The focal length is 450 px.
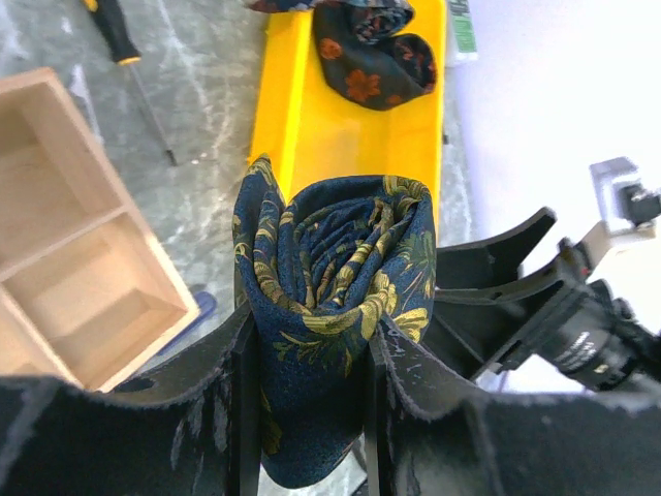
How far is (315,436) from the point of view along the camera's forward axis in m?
0.122

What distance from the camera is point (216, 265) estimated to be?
361 mm

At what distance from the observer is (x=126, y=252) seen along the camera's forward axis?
0.961 ft

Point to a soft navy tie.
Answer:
(339, 258)

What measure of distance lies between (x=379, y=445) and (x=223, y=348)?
0.136ft

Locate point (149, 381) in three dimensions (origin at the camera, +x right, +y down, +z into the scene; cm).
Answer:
(-3.1, 2.3, 7.7)

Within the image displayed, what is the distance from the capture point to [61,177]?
27.8 centimetres

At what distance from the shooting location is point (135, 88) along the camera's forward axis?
31.9 cm

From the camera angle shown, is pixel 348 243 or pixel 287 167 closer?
pixel 348 243

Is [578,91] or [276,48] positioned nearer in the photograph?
[276,48]

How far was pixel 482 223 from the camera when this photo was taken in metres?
0.817

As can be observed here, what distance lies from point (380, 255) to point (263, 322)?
4.3 centimetres

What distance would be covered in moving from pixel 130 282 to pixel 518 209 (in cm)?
66.4

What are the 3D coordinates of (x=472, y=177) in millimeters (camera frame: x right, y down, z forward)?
(259, -129, 809)

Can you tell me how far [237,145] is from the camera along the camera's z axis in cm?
38.5

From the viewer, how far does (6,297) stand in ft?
0.689

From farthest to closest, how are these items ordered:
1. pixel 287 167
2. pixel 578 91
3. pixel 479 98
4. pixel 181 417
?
pixel 479 98 → pixel 578 91 → pixel 287 167 → pixel 181 417

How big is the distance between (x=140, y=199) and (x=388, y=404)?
28.1cm
